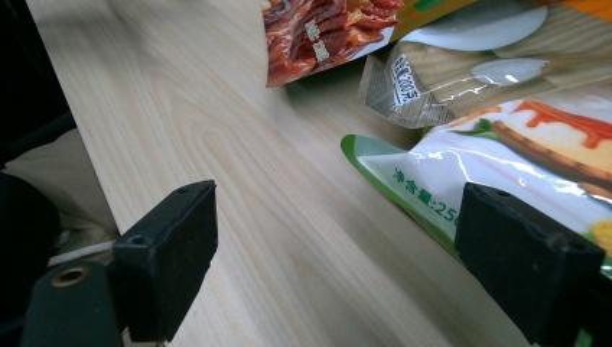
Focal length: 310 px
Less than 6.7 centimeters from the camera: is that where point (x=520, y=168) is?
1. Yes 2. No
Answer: 2
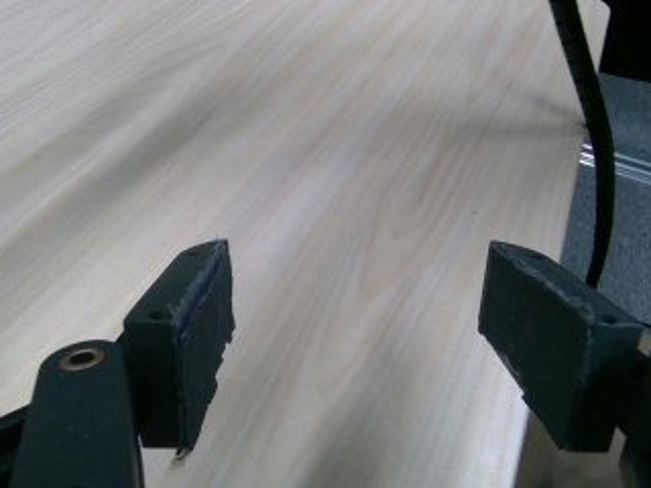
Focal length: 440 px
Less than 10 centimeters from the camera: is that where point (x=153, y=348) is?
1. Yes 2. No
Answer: 1
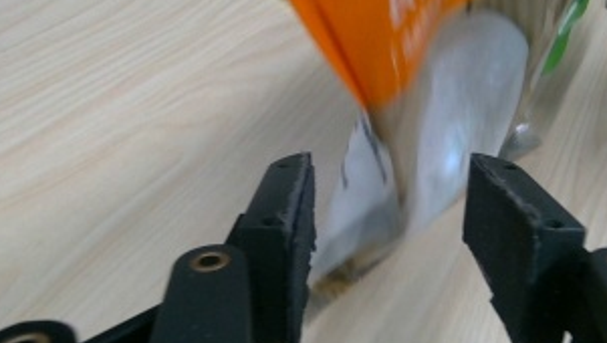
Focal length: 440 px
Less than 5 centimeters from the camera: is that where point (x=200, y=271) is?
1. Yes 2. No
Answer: 2
